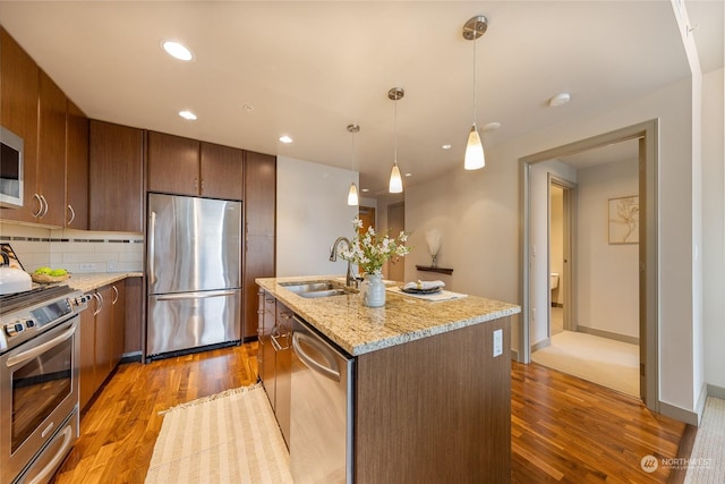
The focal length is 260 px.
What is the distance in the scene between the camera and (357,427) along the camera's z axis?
873mm

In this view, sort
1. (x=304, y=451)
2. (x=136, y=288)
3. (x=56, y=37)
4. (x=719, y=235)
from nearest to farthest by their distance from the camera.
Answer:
(x=304, y=451)
(x=56, y=37)
(x=719, y=235)
(x=136, y=288)

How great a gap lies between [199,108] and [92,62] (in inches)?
26.2

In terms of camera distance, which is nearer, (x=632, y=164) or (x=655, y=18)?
(x=655, y=18)

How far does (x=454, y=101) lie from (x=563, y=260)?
316 centimetres

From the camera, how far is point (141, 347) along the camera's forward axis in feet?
8.98

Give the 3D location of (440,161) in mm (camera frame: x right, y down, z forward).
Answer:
(1052, -1091, 3555)

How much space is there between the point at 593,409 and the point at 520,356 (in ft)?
2.70

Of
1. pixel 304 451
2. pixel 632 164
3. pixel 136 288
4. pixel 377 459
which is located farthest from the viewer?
pixel 632 164

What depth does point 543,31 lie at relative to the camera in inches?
55.5

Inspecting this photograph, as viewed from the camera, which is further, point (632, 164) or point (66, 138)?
point (632, 164)

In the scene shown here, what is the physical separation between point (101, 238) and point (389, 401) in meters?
3.45

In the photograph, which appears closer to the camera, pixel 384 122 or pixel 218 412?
pixel 218 412

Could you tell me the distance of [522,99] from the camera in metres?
2.09

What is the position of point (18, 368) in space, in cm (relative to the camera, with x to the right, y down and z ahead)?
(-150, 55, 114)

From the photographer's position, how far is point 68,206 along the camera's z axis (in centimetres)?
218

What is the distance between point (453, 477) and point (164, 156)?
3.60 metres

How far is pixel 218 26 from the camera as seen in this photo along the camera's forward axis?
1.40 m

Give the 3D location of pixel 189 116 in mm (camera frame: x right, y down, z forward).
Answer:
(-1587, -1155, 2408)

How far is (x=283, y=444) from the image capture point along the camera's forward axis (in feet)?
5.41

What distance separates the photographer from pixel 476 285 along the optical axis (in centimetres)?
338

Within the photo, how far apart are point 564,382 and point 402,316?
223 centimetres

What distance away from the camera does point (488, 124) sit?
2510 mm
